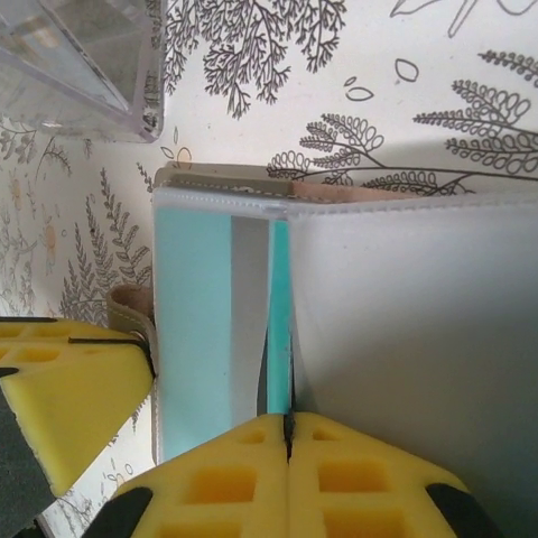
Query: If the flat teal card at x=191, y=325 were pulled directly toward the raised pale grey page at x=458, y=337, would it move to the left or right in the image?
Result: right
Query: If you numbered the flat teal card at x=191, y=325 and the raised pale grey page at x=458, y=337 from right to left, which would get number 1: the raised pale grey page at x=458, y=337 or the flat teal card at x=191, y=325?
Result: the raised pale grey page
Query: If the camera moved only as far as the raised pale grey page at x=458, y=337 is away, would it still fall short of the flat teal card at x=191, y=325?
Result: yes
